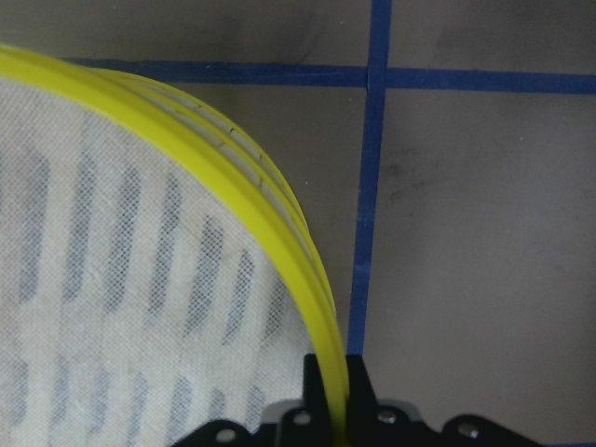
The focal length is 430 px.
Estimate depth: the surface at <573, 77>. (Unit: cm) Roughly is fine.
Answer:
22
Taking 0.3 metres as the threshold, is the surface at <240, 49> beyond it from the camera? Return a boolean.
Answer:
false
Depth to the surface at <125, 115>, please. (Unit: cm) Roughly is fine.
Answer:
11
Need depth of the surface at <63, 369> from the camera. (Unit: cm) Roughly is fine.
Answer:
16
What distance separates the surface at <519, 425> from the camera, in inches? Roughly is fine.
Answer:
11
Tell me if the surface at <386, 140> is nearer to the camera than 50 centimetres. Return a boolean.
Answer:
true
